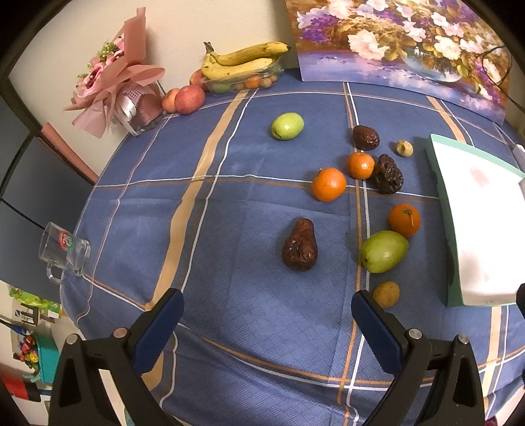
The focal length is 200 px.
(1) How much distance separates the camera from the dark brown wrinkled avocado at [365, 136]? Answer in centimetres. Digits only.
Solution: 21.8
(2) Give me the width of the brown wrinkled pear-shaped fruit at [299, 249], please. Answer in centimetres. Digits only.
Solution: 3.1
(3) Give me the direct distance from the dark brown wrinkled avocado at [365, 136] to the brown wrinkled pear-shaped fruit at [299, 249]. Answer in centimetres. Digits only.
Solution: 17.5
